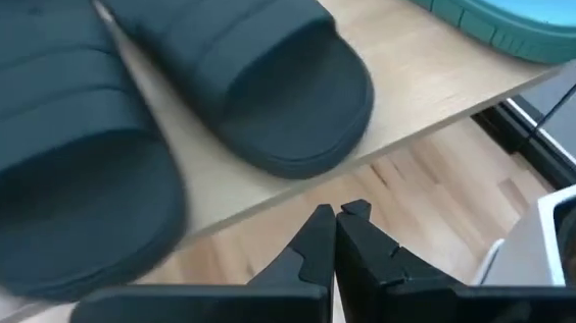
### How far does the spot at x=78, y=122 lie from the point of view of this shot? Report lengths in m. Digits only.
0.139

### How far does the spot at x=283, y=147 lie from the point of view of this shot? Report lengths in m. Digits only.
0.162

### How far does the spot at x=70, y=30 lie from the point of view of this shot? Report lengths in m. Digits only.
0.158

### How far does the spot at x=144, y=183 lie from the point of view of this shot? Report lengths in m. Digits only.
0.150

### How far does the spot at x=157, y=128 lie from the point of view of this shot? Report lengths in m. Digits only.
0.171

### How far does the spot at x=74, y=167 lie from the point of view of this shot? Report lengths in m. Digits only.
0.141

